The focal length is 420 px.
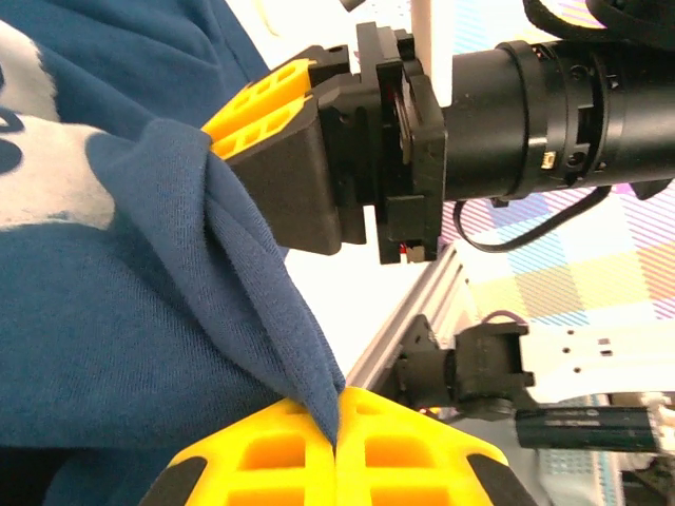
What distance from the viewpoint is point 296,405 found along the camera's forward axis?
80mm

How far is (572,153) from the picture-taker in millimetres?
143

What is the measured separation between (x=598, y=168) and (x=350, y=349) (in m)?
0.315

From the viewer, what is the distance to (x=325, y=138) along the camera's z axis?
138mm

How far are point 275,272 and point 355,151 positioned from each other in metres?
0.070

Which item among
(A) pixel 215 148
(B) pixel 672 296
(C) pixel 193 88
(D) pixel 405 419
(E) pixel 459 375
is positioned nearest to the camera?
(D) pixel 405 419

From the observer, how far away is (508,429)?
709mm

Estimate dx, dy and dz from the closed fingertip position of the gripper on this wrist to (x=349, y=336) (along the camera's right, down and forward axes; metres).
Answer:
(0.018, 0.050, 0.335)

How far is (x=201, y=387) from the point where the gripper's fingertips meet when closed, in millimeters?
30

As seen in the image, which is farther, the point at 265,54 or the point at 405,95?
the point at 265,54

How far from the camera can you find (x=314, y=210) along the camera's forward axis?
0.495 ft

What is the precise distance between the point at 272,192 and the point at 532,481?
2.687 ft

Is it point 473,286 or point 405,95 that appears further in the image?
point 473,286

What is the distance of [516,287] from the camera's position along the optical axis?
0.706m

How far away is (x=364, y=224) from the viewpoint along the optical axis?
0.535 feet

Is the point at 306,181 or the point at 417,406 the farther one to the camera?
the point at 417,406

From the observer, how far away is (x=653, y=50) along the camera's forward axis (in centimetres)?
13.5

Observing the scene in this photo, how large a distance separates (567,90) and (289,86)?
0.100 meters

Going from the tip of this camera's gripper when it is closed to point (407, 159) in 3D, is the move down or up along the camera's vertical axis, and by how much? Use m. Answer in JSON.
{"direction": "up", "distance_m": 0.064}

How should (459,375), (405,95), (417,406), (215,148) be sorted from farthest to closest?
(417,406) → (459,375) → (215,148) → (405,95)

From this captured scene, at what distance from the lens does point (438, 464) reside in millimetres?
62

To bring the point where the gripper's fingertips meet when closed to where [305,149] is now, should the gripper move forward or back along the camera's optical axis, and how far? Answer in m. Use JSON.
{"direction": "forward", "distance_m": 0.041}

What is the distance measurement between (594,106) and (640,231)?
0.573 metres

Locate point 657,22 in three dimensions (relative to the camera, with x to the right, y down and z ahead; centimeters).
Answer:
(9.2, -6.6, 11.6)

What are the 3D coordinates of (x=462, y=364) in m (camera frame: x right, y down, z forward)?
(0.130, 0.109, 0.409)

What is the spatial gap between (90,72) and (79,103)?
30 millimetres

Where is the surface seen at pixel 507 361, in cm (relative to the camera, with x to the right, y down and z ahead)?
(16.4, 9.9, 38.4)
